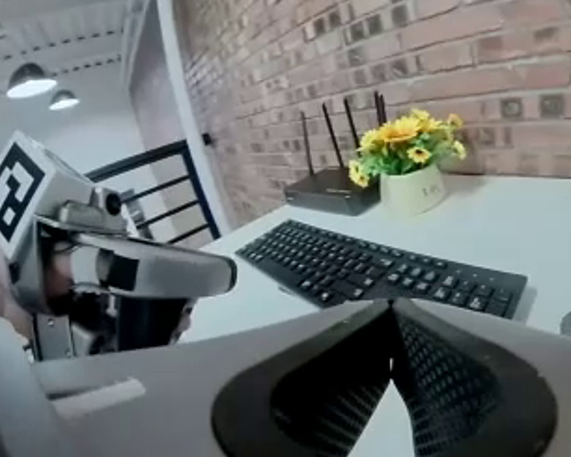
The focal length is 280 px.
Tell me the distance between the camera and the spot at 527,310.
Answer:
0.211 m.
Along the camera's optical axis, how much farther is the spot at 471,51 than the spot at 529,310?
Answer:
0.174 m.
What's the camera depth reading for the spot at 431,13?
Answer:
0.408 m.
